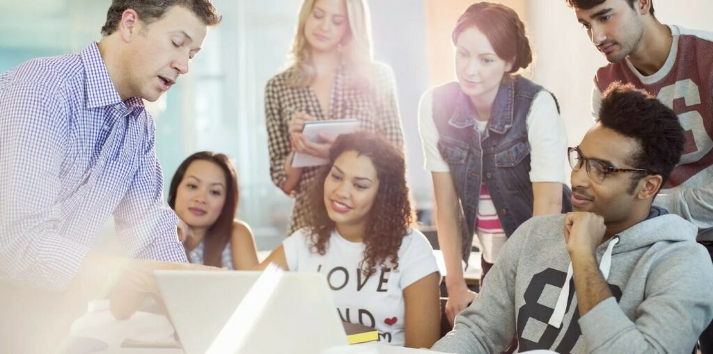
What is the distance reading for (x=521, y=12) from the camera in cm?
343

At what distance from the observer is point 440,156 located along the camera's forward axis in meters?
2.33

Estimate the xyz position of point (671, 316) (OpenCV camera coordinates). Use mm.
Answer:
(557, 248, 1286)

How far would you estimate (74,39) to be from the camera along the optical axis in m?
4.98

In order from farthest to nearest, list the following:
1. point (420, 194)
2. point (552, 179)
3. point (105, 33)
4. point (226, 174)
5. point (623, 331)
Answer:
point (420, 194) > point (226, 174) > point (552, 179) > point (105, 33) > point (623, 331)

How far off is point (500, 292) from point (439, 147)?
782mm

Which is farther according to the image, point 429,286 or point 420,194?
point 420,194

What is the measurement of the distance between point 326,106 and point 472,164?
0.69 m

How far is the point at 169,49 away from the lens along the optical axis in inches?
66.3

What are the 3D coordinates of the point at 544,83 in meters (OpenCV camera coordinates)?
(0.89, -0.44, 3.44)

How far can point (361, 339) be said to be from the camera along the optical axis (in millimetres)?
1443

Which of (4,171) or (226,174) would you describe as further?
(226,174)

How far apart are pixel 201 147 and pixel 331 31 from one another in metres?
2.90

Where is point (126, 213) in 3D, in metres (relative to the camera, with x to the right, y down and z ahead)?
(-0.57, 0.09, 1.81)

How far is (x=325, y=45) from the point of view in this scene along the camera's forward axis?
2.63m

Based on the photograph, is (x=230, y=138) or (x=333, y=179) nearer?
(x=333, y=179)

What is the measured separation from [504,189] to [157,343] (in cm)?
119

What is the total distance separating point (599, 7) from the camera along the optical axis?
1.91 metres

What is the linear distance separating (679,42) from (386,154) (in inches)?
35.1

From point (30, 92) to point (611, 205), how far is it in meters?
1.23

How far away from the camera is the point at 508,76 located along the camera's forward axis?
2.25m

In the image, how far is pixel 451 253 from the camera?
7.52 ft

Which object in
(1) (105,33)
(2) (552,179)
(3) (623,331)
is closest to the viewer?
(3) (623,331)
